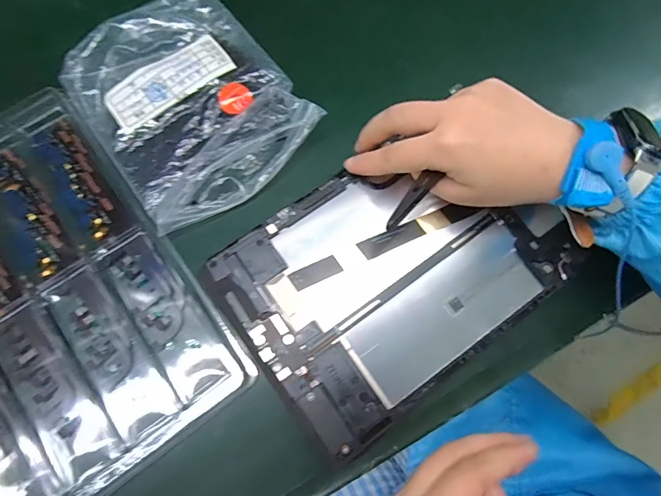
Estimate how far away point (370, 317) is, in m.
0.27
